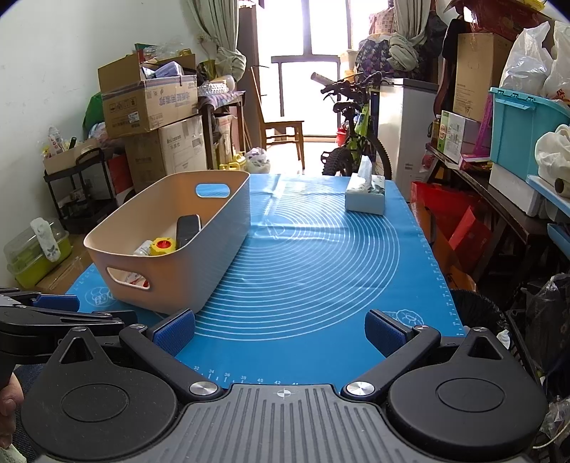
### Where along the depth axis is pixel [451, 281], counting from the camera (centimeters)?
72.3

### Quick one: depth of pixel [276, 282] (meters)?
0.405

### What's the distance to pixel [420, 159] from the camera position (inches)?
56.0

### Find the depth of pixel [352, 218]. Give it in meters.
0.565

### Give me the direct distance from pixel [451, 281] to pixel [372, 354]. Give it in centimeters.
60.5

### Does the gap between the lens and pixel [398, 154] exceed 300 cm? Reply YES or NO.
NO.

